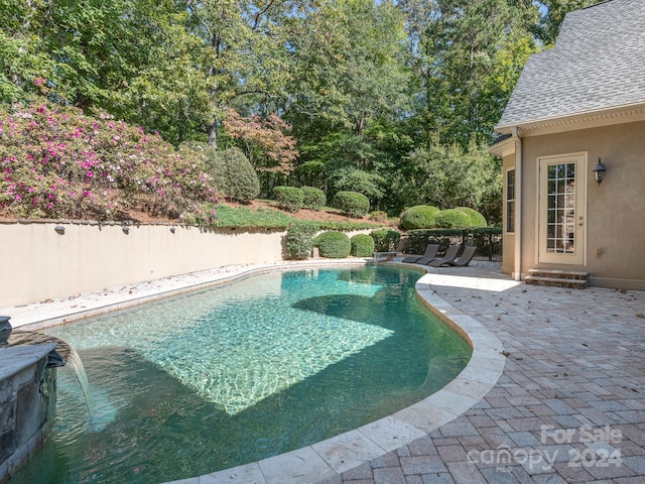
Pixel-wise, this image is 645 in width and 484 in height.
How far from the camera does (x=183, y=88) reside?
15742 mm

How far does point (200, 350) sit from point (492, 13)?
89.5 ft

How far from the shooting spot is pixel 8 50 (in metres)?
11.2

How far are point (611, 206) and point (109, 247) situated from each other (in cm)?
1143

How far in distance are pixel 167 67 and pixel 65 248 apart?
38.6ft

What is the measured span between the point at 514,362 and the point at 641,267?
601 cm

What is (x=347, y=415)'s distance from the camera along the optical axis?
123 inches

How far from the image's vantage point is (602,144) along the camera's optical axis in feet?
25.1

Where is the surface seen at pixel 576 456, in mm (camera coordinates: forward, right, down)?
(2098, 1532, 1289)

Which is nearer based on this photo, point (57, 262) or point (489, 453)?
point (489, 453)

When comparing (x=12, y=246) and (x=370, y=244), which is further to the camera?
(x=370, y=244)

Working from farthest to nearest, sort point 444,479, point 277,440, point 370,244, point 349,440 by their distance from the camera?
point 370,244, point 277,440, point 349,440, point 444,479

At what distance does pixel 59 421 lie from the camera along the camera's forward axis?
298 centimetres

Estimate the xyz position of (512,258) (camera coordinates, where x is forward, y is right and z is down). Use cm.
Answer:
(957, 522, 46)

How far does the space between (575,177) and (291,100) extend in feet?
56.2

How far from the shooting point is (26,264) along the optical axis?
6.50m

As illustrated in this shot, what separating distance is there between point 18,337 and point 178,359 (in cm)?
174

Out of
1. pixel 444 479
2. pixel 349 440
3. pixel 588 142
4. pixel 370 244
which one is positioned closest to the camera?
pixel 444 479

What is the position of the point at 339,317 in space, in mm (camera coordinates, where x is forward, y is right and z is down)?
(6422, 307, 1384)

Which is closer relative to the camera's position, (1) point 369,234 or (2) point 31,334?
(2) point 31,334

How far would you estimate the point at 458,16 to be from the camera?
78.2 ft

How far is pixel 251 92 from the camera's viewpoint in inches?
774

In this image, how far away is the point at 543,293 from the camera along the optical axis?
7156 millimetres
